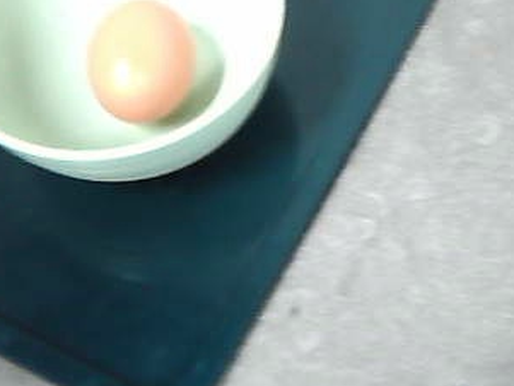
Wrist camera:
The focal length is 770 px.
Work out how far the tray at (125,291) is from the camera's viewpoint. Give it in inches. 12.2 inches
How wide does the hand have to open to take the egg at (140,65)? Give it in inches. 1.7 inches
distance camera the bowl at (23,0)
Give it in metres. 0.320 metres
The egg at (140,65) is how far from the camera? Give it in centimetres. 30.9 centimetres
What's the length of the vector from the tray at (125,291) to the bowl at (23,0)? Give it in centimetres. 12.7 centimetres
